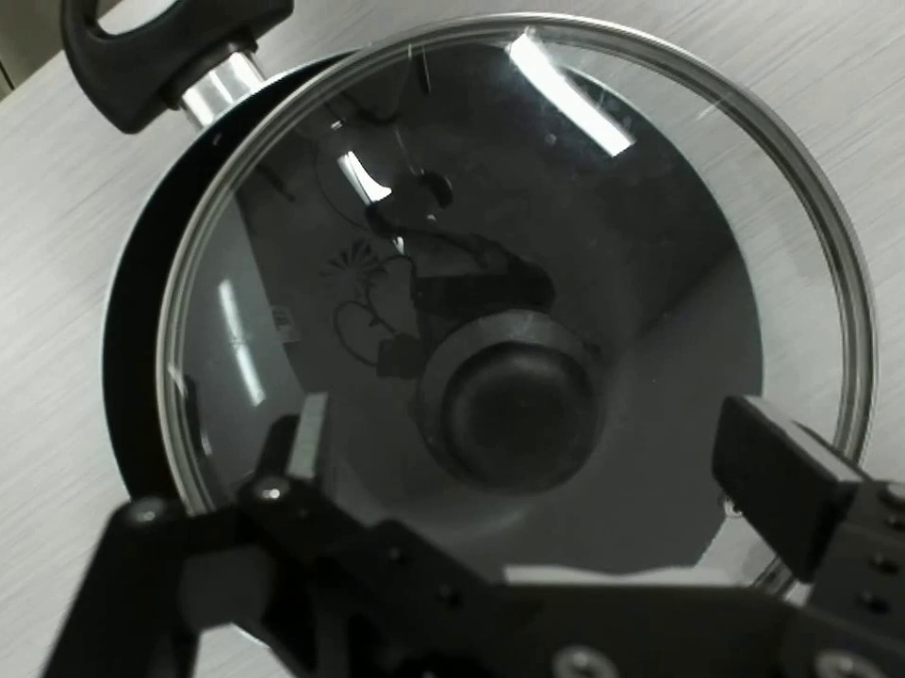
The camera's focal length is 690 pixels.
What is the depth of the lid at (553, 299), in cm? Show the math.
Physical size ~ 22.8 cm
Edges: (192, 219), (873, 371)
Size in pixels = sqrt((873 - 192)**2 + (371 - 219)**2) = 698 px
Distance from the camera = focal length * physical size / size in pixels = 690 * 22.8 / 698 = 22.5 cm
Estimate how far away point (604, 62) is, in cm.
22.8
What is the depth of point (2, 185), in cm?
36.4
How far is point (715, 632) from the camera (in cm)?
8.8
